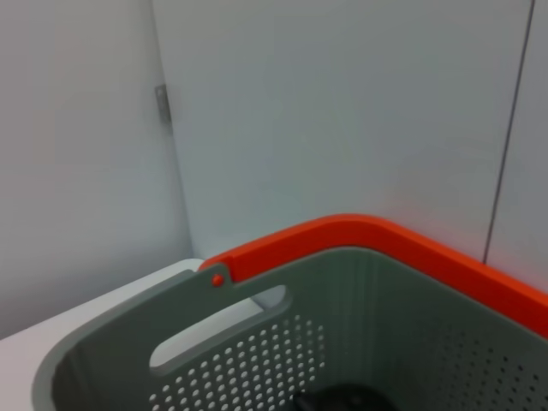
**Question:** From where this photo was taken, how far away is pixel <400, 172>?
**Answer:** Approximately 0.371 m

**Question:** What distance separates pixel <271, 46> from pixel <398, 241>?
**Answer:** Approximately 0.194 m

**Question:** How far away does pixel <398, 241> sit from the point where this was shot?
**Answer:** Approximately 0.376 m

